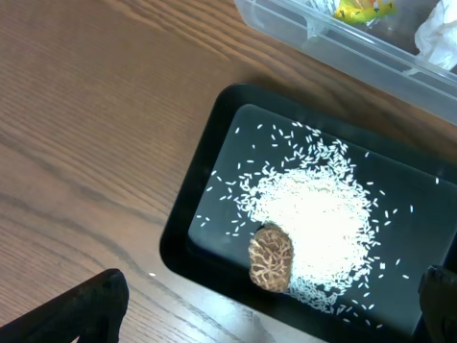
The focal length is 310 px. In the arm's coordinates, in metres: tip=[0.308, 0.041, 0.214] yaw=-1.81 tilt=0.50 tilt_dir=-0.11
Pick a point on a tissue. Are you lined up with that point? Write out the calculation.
Tissue: pixel (454, 32)
Going straight down, the gripper lands at: (287, 216)
Offset right in the image ≈ 0.148 m
Offset up in the image ≈ 0.169 m
Image right, in the arm's axes = (cos(yaw), sin(yaw)) = (cos(-1.81), sin(-1.81)) = (-0.237, -0.972)
Image up, in the arm's axes = (-sin(yaw), cos(yaw)) = (0.972, -0.237)
Move = offset right × image right + offset up × image up = 0.148 × (-0.237, -0.972) + 0.169 × (0.972, -0.237) = (0.129, -0.184) m
Target = tip + move = (0.308, 0.041) + (0.129, -0.184) = (0.437, -0.143) m
Length of the move = √(0.129² + (-0.184)²) = 0.225 m
Lined up (within 0.02 m)? 0.225 ≥ 0.02, so no
